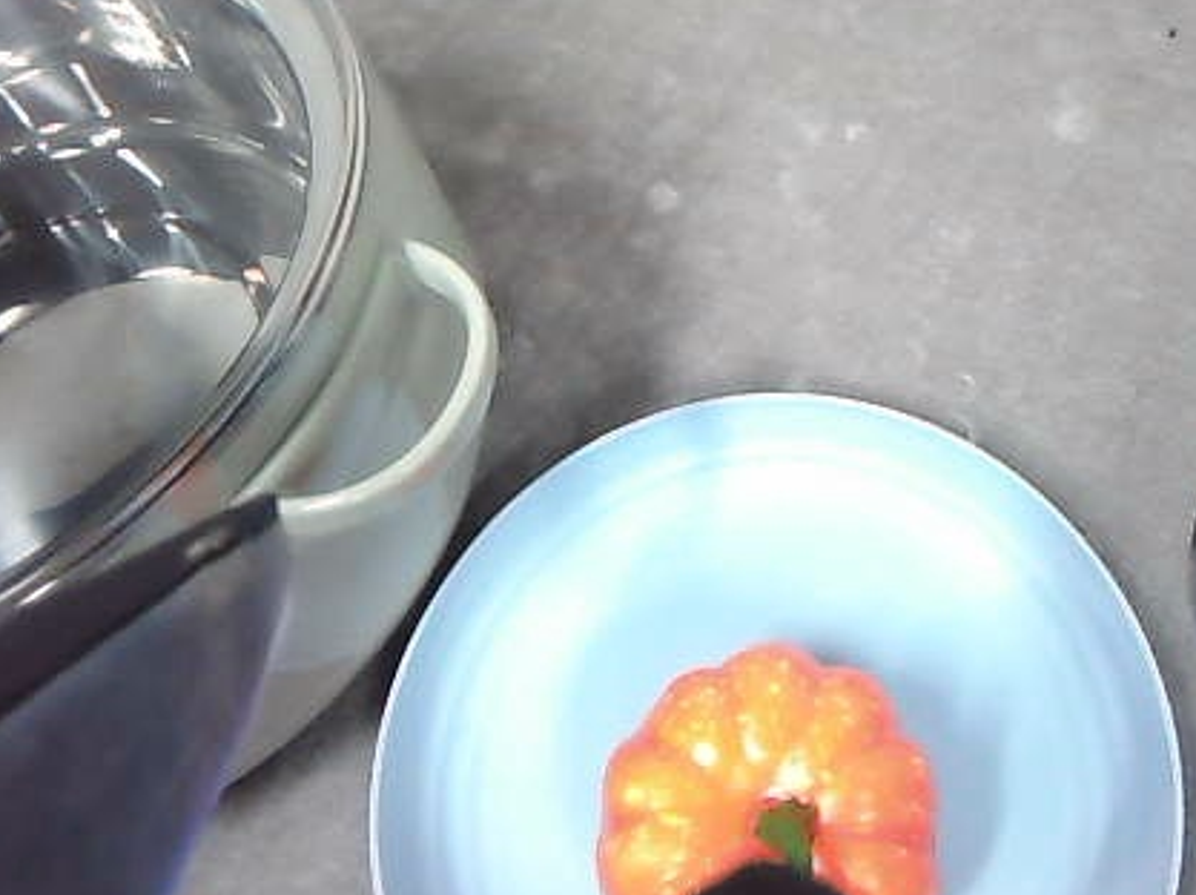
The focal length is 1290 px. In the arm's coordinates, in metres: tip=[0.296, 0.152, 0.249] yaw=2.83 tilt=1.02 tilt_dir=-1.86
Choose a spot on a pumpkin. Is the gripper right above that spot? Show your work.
Pumpkin: at (764, 801)
Spot straight below the gripper: (771, 893)
Offset right in the image ≈ -0.001 m
Offset up in the image ≈ 0.020 m
Image right, in the arm's axes = (cos(yaw), sin(yaw)) = (cos(2.83), sin(2.83)) = (-0.952, 0.307)
Image up, in the arm's axes = (-sin(yaw), cos(yaw)) = (-0.307, -0.952)
Move = offset right · image right + offset up · image up = -0.001 · (-0.952, 0.307) + 0.020 · (-0.307, -0.952) = (-0.005, -0.019) m
Goal = tip + move = (0.296, 0.152) + (-0.005, -0.019) = (0.291, 0.133) m
Distance to move = √((-0.005)² + (-0.019)²) = 0.01965 m
Lined up (within 0.02 m)? 0.01965 < 0.02, so yes
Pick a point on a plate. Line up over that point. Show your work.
Plate: at (956, 575)
Spot straight below the gripper: (771, 893)
Offset right in the image ≈ 0.052 m
Offset up in the image ≈ 0.091 m
Image right, in the arm's axes = (cos(yaw), sin(yaw)) = (cos(2.83), sin(2.83)) = (-0.952, 0.307)
Image up, in the arm's axes = (-sin(yaw), cos(yaw)) = (-0.307, -0.952)
Move = offset right · image right + offset up · image up = 0.052 · (-0.952, 0.307) + 0.091 · (-0.307, -0.952) = (-0.077, -0.071) m
Goal = tip + move = (0.296, 0.152) + (-0.077, -0.071) = (0.219, 0.081) m
Distance to move = √((-0.077)² + (-0.071)²) = 0.105 m
Already lined up (within 0.02 m)? 0.105 ≥ 0.02, so no
